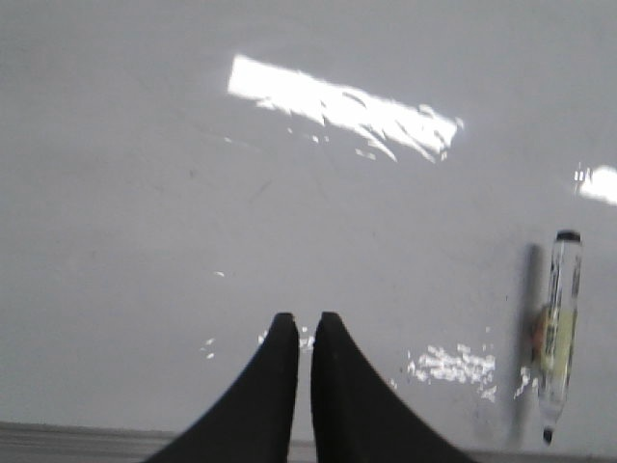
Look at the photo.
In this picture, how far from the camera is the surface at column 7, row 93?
Approximately 21.9 cm.
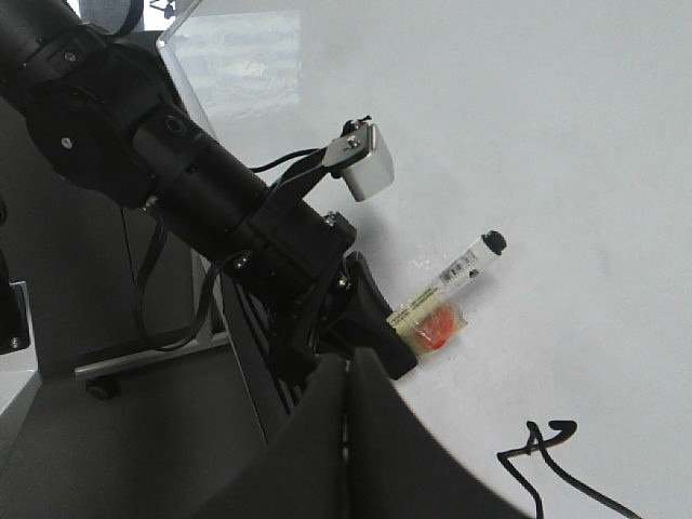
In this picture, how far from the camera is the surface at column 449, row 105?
Approximately 41.5 cm.
